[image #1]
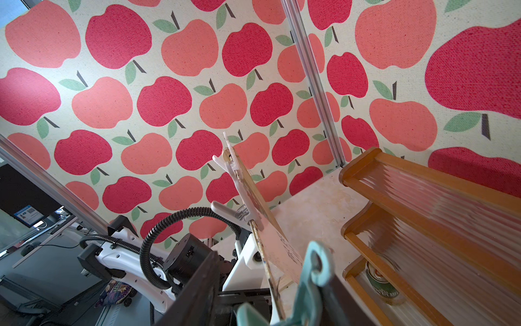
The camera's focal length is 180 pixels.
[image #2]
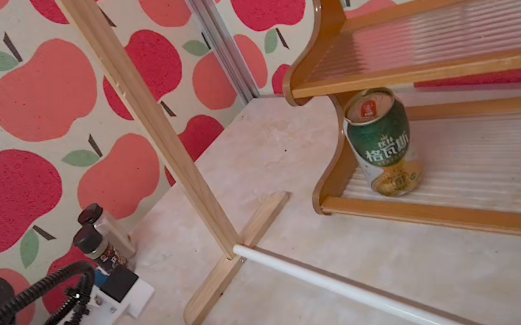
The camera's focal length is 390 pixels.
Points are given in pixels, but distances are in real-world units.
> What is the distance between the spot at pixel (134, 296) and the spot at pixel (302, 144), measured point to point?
Roughly 16.0 in in a straight line.
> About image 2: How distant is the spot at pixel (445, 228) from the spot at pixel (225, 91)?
It's about 25.3 in.
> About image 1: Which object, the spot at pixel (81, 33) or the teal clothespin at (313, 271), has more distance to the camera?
The spot at pixel (81, 33), by depth.
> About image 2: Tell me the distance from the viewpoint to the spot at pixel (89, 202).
About 29.8 in from the camera.
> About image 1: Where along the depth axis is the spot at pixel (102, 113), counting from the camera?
Somewhere near 24.8 in.
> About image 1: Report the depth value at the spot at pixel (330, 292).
It's 2.6 in away.
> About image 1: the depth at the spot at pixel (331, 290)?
Looks like 2.6 in.
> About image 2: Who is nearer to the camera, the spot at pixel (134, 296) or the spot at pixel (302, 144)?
The nearer one is the spot at pixel (134, 296).
